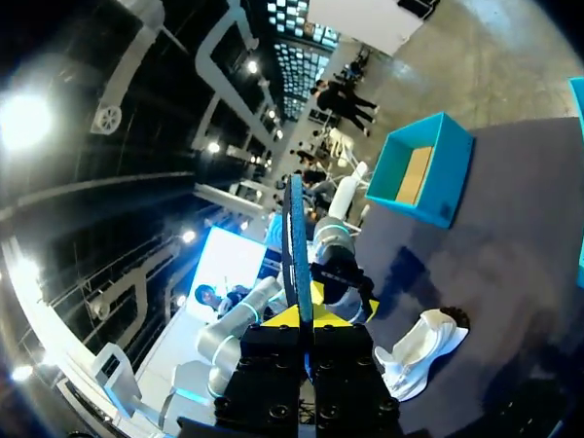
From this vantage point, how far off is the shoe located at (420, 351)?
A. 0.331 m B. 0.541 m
A
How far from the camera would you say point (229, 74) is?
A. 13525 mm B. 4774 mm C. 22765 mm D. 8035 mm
B
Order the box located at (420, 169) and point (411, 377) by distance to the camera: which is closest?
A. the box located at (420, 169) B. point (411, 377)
B
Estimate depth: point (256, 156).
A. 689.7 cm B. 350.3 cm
A
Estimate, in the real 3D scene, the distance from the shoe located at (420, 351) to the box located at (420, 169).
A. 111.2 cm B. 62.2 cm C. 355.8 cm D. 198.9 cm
B
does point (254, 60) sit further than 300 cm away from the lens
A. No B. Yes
B
